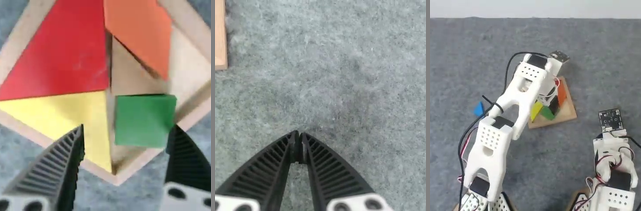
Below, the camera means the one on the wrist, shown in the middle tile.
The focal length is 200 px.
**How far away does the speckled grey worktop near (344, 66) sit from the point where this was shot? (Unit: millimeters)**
Its depth is about 180 mm.

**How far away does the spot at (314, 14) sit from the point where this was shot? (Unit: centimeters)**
Close to 18.6 cm.

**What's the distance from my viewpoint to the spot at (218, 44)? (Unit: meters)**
Close to 0.145 m.

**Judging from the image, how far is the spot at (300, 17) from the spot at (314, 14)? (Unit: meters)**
It's about 0.014 m.

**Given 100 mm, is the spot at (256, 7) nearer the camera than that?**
no

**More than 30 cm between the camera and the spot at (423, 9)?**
no

